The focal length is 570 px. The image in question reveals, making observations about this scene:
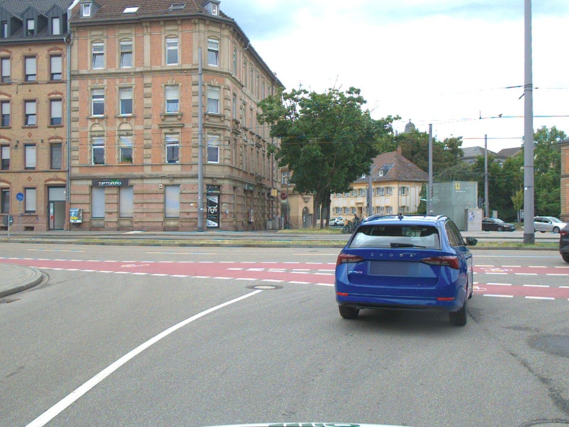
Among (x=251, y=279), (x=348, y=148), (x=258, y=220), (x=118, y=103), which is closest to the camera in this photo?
(x=251, y=279)

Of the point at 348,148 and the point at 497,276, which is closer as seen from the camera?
the point at 497,276

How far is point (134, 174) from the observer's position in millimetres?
43723

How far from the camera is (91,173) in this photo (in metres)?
44.4

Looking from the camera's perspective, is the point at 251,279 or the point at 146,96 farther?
the point at 146,96

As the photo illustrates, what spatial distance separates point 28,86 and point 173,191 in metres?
14.4

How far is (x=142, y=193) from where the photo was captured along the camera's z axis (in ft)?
144

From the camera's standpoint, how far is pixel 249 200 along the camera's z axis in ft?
170

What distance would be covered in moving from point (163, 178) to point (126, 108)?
26.9 feet

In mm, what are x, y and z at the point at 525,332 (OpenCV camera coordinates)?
(3057, 1436, 7295)

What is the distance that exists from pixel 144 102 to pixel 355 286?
39101 mm

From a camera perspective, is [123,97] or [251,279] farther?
[123,97]

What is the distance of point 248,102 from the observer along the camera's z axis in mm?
52274

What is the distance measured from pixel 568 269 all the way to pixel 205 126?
105 ft

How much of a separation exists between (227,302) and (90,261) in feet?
36.8

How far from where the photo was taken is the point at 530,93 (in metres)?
23.1

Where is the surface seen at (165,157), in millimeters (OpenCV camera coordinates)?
(-9010, -4061, 43356)

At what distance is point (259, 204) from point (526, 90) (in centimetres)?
3542

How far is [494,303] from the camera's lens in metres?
9.55

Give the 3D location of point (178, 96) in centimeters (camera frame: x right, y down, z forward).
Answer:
(-799, -837, 4320)

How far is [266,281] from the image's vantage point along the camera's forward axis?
12.7 meters

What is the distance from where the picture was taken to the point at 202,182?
42.6m

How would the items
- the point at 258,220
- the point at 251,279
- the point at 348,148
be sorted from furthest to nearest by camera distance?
the point at 258,220 → the point at 348,148 → the point at 251,279
